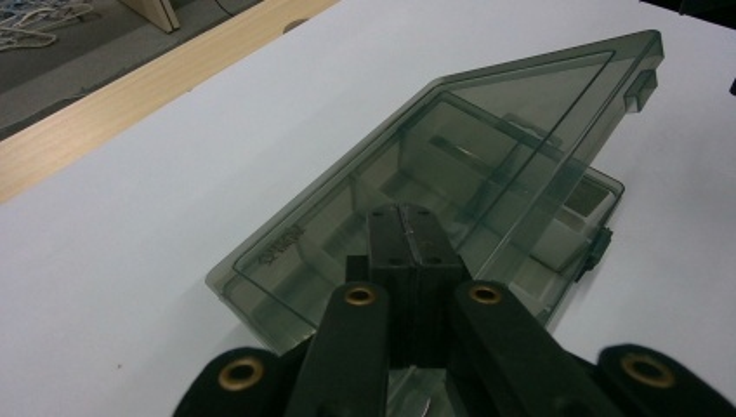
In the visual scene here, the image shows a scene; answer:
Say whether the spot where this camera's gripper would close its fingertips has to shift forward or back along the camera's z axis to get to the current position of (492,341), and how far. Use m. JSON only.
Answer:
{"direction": "back", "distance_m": 0.055}

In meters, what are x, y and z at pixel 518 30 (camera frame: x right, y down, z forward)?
(0.151, -0.176, 0.371)

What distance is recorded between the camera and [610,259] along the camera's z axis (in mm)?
235

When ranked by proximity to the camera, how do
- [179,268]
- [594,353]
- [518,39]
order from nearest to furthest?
1. [594,353]
2. [179,268]
3. [518,39]

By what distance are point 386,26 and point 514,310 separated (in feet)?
1.23

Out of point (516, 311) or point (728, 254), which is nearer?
point (516, 311)

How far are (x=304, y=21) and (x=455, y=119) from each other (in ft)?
0.73

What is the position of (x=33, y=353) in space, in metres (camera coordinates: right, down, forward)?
(-0.185, 0.081, 0.207)

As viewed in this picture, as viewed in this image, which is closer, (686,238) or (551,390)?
(551,390)

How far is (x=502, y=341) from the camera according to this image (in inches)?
2.25

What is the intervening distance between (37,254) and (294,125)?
19.2cm

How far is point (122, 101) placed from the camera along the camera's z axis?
35.1cm

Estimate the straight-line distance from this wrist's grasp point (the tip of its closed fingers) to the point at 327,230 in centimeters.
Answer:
13.4

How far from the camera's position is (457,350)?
71 mm

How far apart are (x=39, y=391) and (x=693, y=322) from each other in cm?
36.2

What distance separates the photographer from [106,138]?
1.067ft

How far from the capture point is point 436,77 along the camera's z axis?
33.6 cm

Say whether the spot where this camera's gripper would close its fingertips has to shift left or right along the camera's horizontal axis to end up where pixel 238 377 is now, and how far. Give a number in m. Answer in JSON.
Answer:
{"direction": "left", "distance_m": 0.030}

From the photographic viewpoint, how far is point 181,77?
0.37 metres

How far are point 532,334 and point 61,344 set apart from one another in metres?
0.26

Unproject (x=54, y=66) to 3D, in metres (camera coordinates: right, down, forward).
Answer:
(-1.167, -0.528, 1.396)

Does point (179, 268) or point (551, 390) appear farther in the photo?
point (179, 268)

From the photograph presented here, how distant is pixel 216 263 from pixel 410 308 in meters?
0.19

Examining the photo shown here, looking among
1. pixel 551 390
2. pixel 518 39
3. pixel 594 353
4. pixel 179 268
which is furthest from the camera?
pixel 518 39

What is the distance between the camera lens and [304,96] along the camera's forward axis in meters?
0.32

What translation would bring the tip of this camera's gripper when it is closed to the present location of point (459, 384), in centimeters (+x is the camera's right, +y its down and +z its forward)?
(0.7, 2.6, -4.3)

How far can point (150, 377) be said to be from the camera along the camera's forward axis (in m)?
0.20
